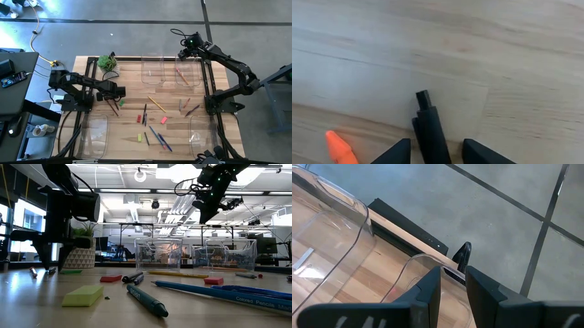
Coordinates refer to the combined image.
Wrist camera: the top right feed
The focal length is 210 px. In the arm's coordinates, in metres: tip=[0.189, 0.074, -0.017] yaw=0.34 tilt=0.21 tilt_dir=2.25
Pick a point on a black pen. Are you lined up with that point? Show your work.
Black pen: at (433, 150)
Spot straight below the gripper: (440, 149)
Error right in the image ~ -0.005 m
Error up in the image ~ 0.001 m
Image right, in the arm's axes = (cos(yaw), sin(yaw)) = (cos(0.34), sin(0.34)) = (0.943, 0.333)
Image up, in the arm's axes = (-sin(yaw), cos(yaw)) = (-0.333, 0.943)
Move = error right * image right + error up * image up = -0.005 * (0.943, 0.333) + 0.001 * (-0.333, 0.943) = (-0.005, -0.001) m
New position = tip + move = (0.189, 0.074) + (-0.005, -0.001) = (0.184, 0.073) m
Distance to move = sqrt((-0.005)**2 + (-0.001)**2) = 0.005 m
Lined up (within 0.02 m)? 0.005 < 0.02, so yes
